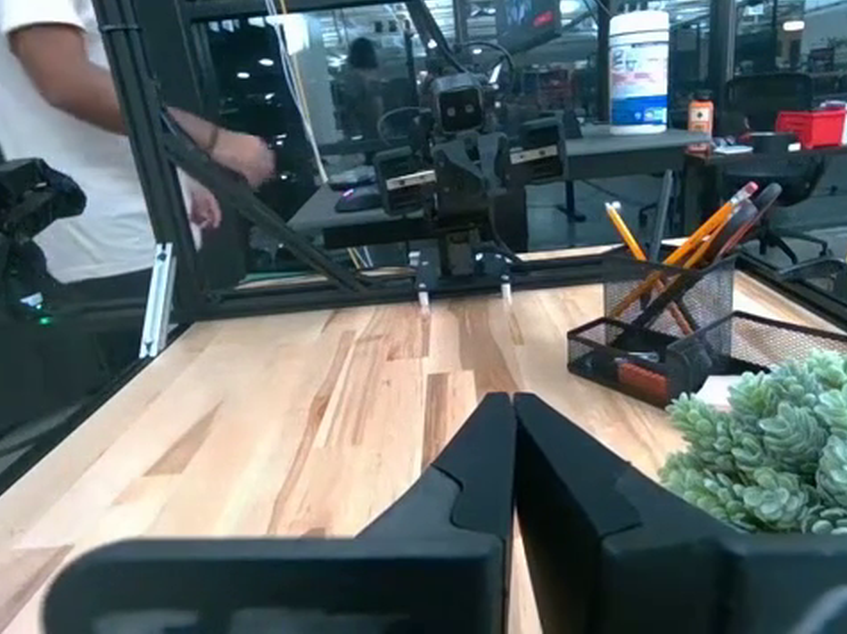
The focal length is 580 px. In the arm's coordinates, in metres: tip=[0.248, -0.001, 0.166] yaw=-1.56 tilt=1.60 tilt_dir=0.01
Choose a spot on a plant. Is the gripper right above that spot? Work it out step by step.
Plant: at (842, 453)
Where the gripper would land: below the image
Gap right in the image ≈ 0.102 m
Gap up in the image ≈ 0.058 m
Image right, in the arm's axes = (cos(yaw), sin(yaw)) = (cos(-1.56), sin(-1.56)) = (0.011, -1.000)
Image up, in the arm's axes = (-sin(yaw), cos(yaw)) = (1.000, 0.011)
Move = gap right · image right + gap up · image up = 0.102 · (0.011, -1.000) + 0.058 · (1.000, 0.011) = (0.059, -0.101) m
New position = tip + move = (0.248, -0.001) + (0.059, -0.101) = (0.307, -0.102) m
Distance to move = √(0.059² + (-0.101)²) = 0.117 m
Lined up (within 0.02 m)? 0.117 ≥ 0.02, so no
